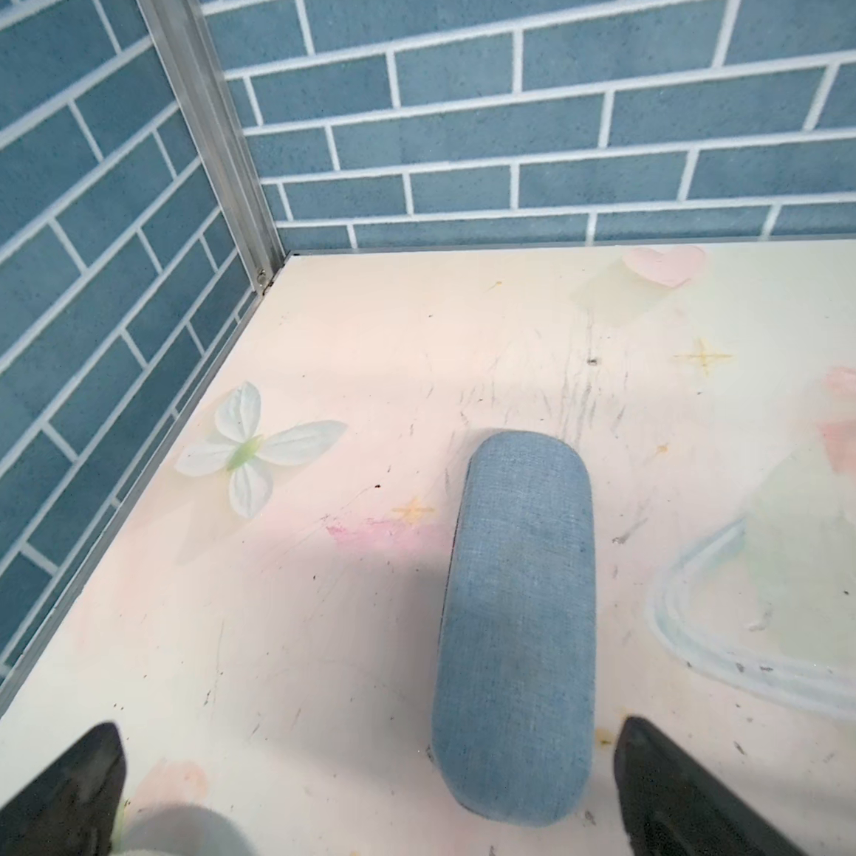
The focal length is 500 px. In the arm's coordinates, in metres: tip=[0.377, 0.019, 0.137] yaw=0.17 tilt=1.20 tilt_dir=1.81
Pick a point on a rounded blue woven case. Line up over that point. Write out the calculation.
Rounded blue woven case: at (515, 622)
Where the gripper would land: (422, 834)
Gap right in the picture ≈ 0.046 m
Gap up in the picture ≈ 0.059 m
Picture right, in the arm's axes = (cos(yaw), sin(yaw)) = (cos(0.17), sin(0.17)) = (0.986, 0.169)
Picture up, in the arm's axes = (-sin(yaw), cos(yaw)) = (-0.169, 0.986)
Move = gap right * picture right + gap up * picture up = 0.046 * (0.986, 0.169) + 0.059 * (-0.169, 0.986) = (0.035, 0.066) m
Goal = tip + move = (0.377, 0.019) + (0.035, 0.066) = (0.412, 0.085) m
Distance to move = sqrt(0.035^2 + 0.066^2) = 0.075 m
Lined up before moving (within 0.02 m)? 0.075 >= 0.02, so no
